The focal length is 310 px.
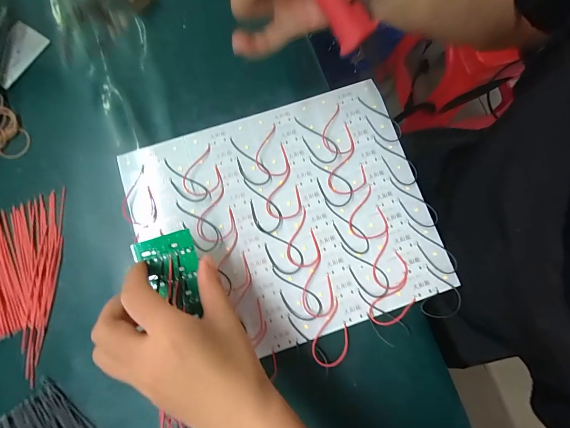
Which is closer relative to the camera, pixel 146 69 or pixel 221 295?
pixel 221 295

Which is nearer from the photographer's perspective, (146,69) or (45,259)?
(45,259)

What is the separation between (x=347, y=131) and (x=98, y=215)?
26.7 centimetres

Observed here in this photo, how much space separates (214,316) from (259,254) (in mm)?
94

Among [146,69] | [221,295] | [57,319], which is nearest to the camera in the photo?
[221,295]

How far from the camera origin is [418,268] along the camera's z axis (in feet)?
0.981

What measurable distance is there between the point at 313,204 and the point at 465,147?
0.781 feet

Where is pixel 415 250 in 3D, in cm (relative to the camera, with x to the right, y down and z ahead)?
(12.7, 3.6, 30.2)

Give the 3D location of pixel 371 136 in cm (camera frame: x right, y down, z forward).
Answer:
(8.9, -8.0, 32.1)

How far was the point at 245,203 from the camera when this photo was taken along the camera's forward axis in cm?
30.9

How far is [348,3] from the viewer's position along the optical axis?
8.73 inches

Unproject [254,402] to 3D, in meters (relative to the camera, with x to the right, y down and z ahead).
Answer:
(-0.020, 0.120, 0.197)

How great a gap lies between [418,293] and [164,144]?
11.51 inches

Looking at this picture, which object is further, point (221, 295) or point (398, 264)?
point (398, 264)

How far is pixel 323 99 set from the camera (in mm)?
329

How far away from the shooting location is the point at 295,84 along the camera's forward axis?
15.60 inches

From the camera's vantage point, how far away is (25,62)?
333mm

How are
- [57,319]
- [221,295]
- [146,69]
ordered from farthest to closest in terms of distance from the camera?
[146,69], [57,319], [221,295]

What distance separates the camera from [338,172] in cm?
31.4

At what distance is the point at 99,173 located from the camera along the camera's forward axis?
318mm

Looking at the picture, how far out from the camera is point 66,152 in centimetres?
31.6

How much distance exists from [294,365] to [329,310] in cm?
6.0

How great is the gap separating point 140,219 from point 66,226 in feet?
0.248
